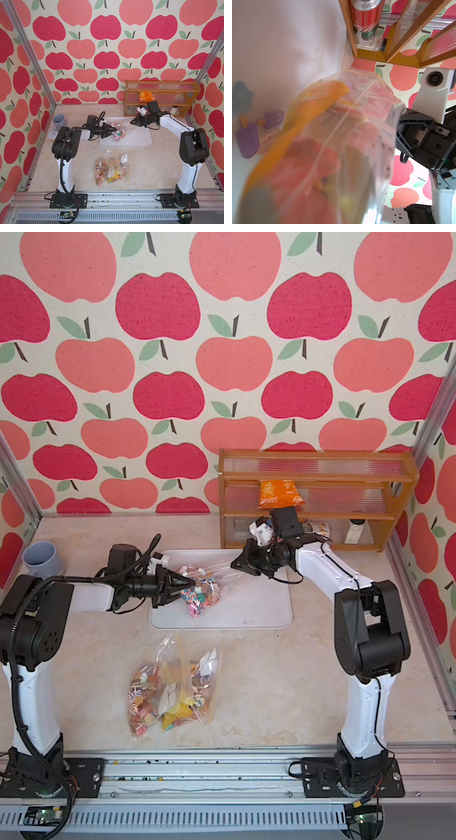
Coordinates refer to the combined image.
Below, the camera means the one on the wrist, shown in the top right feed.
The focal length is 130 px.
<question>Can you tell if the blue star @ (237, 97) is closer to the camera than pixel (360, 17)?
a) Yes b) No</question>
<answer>a)</answer>
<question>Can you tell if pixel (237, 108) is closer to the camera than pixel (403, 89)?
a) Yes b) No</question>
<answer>a)</answer>
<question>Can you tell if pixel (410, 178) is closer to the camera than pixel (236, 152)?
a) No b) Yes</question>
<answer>a)</answer>
